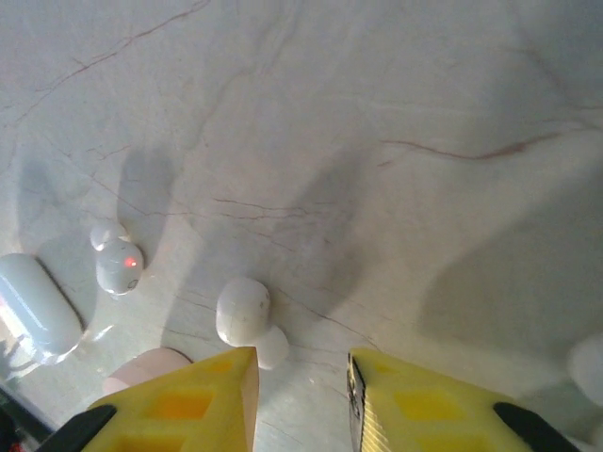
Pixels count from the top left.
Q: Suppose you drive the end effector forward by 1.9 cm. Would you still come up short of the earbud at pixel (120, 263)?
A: Yes.
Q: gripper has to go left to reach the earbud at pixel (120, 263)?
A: Yes.
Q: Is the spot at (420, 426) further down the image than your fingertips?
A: Yes.
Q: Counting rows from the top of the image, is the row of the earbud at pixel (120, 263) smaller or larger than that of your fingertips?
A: Smaller.
